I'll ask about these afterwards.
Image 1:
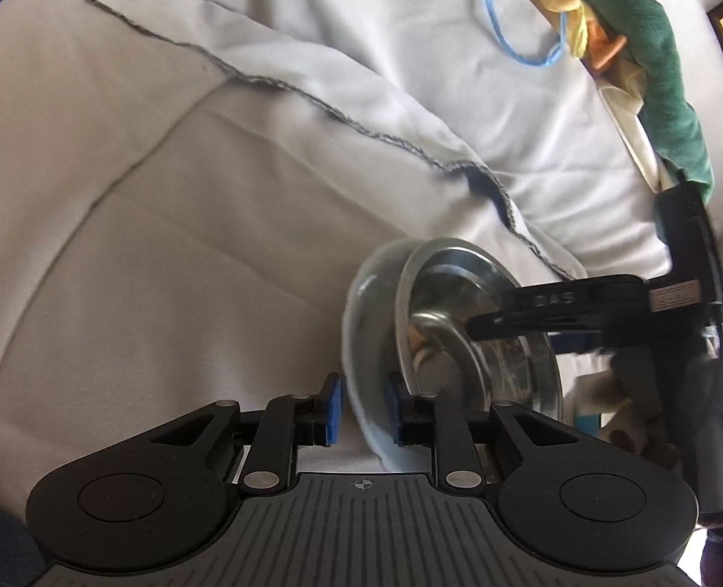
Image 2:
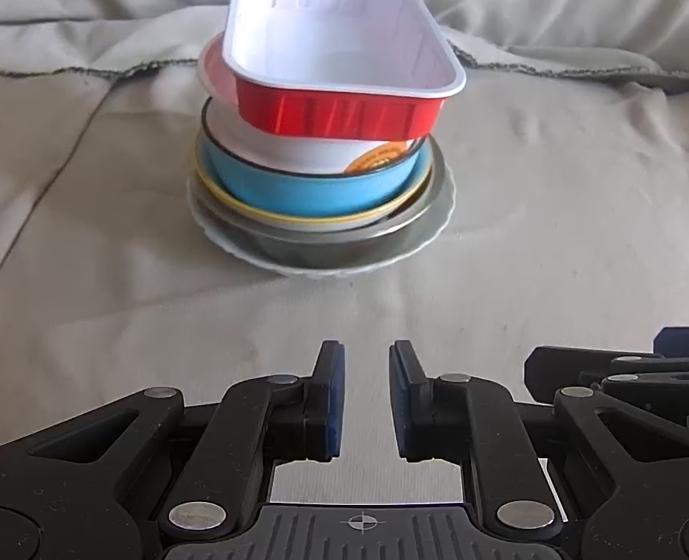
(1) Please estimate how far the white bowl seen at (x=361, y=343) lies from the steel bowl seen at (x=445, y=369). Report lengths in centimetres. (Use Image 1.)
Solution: approximately 8.8 cm
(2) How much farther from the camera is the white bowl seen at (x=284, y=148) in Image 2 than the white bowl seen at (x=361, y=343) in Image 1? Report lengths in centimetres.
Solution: 14.0 cm
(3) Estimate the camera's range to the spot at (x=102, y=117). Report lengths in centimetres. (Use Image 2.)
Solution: approximately 51.0 cm
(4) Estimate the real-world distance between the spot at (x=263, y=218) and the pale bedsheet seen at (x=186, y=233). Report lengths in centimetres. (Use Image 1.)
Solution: approximately 5.4 cm
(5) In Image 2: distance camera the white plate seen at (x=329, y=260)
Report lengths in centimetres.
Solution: approximately 32.7 cm
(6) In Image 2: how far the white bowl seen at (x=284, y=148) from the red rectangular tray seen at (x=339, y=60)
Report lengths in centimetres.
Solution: approximately 7.8 cm
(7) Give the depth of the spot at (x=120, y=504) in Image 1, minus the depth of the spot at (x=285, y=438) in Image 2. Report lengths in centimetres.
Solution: -5.4 cm
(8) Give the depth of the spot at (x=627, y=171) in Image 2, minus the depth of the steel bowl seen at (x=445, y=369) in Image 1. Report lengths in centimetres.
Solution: 28.4 cm
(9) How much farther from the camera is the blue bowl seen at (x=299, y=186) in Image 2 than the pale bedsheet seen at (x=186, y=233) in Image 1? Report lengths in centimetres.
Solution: 10.8 cm
